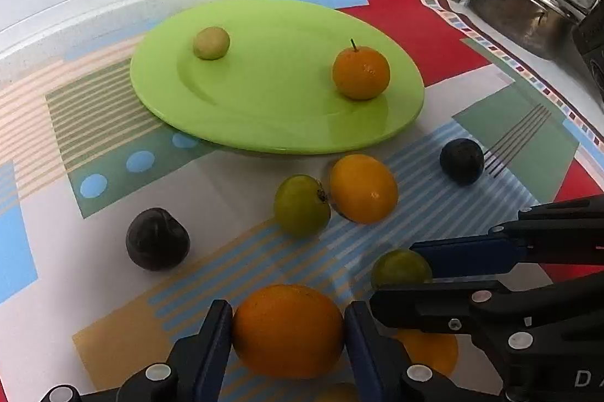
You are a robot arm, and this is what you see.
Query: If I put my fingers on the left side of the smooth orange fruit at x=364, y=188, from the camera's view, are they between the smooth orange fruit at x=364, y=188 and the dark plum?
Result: yes
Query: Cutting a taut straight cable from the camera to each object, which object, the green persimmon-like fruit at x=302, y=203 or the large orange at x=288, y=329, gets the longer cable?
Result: the green persimmon-like fruit
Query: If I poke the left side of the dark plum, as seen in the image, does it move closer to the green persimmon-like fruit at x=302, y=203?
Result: yes
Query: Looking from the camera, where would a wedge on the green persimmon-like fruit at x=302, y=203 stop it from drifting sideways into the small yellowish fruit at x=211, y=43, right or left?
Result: left
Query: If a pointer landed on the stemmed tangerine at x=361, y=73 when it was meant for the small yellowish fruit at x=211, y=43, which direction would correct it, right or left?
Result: left
